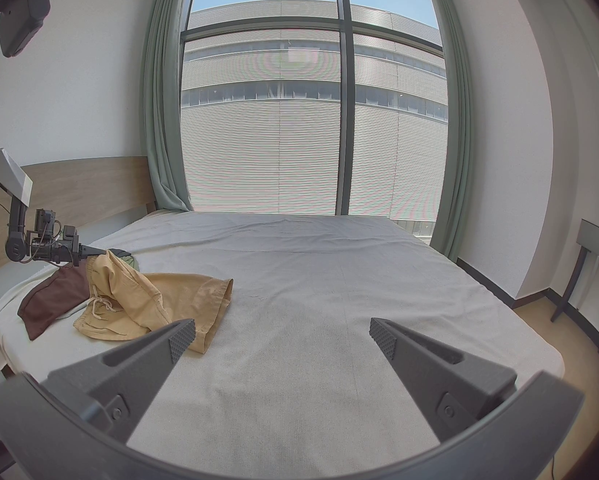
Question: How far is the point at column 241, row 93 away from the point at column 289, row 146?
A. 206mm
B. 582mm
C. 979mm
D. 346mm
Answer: B. 582mm

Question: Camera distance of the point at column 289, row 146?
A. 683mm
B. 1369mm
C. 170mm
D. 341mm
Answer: B. 1369mm

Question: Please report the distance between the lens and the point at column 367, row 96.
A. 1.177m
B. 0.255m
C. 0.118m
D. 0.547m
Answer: A. 1.177m

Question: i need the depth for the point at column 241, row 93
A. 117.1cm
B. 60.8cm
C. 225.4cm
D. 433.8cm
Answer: A. 117.1cm

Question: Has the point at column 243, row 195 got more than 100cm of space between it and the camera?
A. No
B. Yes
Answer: B. Yes

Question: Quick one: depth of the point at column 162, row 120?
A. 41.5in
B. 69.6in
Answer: A. 41.5in

